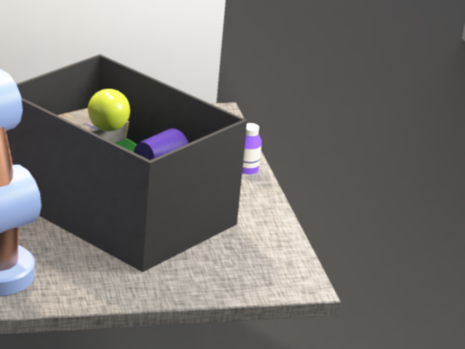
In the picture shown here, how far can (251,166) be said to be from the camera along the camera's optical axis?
311.1 cm

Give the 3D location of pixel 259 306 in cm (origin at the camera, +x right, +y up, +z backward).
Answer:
(4.6, -22.9, -269.1)

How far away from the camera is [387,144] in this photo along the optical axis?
15.667 feet

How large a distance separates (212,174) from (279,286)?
240 millimetres

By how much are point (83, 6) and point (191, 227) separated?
830 millimetres

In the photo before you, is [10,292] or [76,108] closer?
[10,292]

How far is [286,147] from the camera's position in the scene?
469.8 centimetres

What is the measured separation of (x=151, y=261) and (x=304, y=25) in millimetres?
2921

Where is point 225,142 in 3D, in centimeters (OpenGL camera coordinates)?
(-1.2, 5.7, -280.5)

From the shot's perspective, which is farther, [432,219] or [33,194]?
[432,219]

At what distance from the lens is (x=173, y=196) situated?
2741 mm

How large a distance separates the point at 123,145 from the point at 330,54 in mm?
2458

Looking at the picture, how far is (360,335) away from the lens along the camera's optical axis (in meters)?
3.82

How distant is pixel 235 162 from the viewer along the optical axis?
2852 mm

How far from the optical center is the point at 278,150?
4.68m

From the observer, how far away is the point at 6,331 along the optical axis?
8.520ft

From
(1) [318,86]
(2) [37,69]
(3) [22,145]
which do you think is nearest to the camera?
(3) [22,145]

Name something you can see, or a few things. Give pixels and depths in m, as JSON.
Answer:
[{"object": "bottle", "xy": [251, 150], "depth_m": 3.093}]
